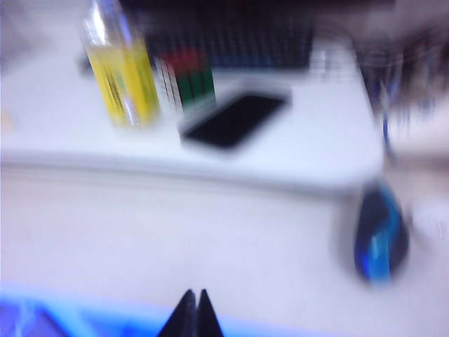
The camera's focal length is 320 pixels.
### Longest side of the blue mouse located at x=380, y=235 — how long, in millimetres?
81

